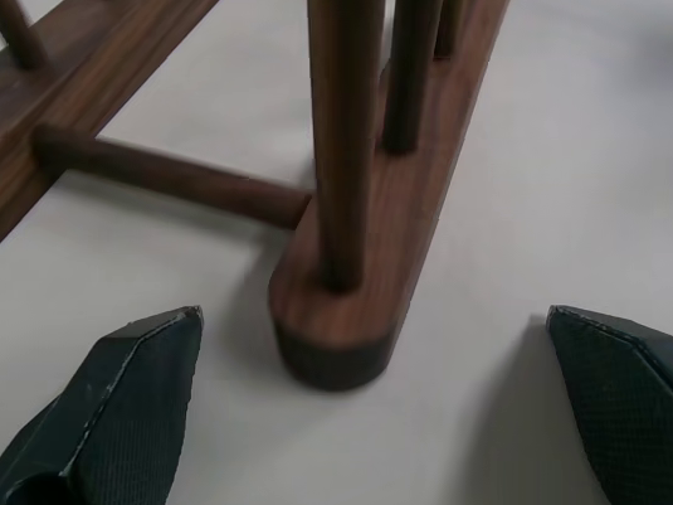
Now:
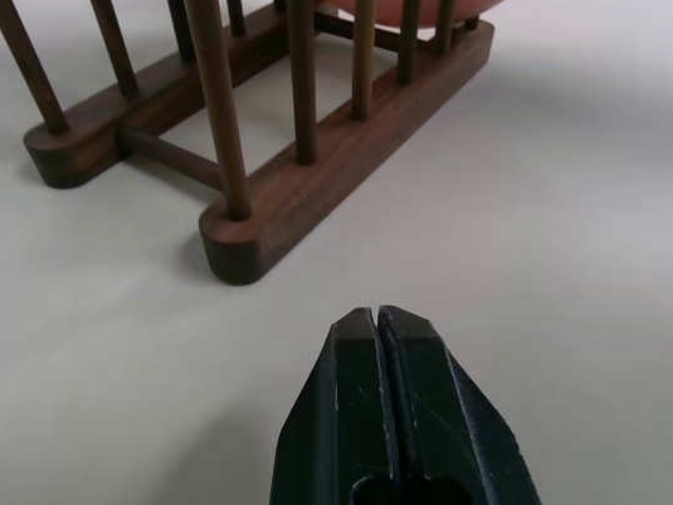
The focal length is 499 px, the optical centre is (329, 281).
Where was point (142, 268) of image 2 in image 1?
hidden
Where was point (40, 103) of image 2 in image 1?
out of view
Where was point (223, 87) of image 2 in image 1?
moved
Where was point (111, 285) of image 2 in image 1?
hidden
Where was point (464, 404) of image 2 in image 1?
on the gripper
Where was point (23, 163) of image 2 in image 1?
out of view
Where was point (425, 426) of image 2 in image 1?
on the gripper
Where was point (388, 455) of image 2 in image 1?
on the gripper
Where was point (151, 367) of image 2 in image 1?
out of view
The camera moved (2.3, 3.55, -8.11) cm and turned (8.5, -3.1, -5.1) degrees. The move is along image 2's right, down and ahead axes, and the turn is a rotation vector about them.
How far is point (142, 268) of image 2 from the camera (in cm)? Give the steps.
Match in image 1: hidden, so can't triangulate
Depth by eye ≈ 17.5 cm
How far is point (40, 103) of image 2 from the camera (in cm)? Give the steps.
Match in image 1: out of view, so can't triangulate
Depth by eye ≈ 18.9 cm
